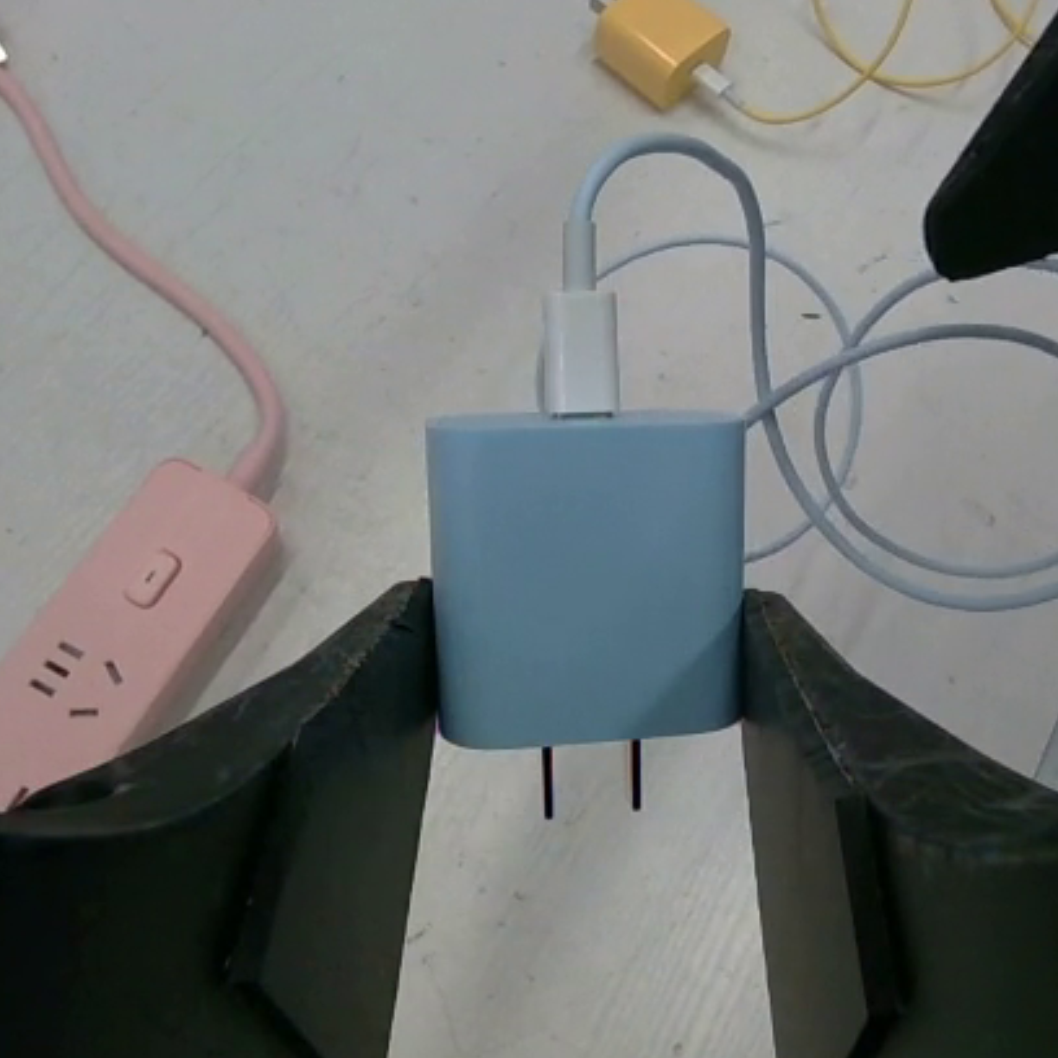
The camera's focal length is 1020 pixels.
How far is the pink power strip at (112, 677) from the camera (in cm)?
30.2
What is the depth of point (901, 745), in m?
0.09
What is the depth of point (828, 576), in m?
0.37
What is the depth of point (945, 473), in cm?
39.6
